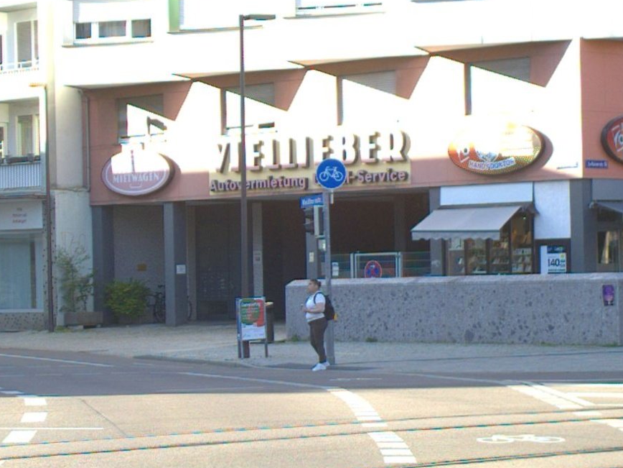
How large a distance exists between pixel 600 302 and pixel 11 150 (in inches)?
1096

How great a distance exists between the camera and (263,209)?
7346cm

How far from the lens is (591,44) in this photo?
5985cm

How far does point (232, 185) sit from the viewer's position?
225 ft

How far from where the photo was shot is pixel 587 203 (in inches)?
2364

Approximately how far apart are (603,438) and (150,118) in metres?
50.5

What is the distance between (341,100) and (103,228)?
987 cm

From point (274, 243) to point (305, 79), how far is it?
7149 mm

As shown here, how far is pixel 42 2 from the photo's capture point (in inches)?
2904

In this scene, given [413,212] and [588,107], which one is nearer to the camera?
[588,107]

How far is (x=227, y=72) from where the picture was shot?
68.8 metres

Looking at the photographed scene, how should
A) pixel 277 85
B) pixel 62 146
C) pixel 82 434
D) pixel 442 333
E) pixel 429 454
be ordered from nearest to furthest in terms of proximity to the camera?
pixel 429 454
pixel 82 434
pixel 442 333
pixel 277 85
pixel 62 146

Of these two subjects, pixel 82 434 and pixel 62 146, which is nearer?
pixel 82 434

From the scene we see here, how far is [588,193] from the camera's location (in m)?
60.0

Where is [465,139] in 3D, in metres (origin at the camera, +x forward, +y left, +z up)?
(62.62, -3.89, 2.37)

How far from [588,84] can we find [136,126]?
653 inches

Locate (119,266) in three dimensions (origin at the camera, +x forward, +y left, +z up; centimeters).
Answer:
(7147, 558, -94)

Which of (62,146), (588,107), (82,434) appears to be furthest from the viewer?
(62,146)

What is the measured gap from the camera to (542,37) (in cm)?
6013

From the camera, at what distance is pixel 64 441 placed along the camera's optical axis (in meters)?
22.6

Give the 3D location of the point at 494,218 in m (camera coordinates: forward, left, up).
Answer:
(60.81, -4.49, 0.38)

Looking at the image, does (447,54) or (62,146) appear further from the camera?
(62,146)

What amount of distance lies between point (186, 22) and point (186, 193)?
15.7 feet
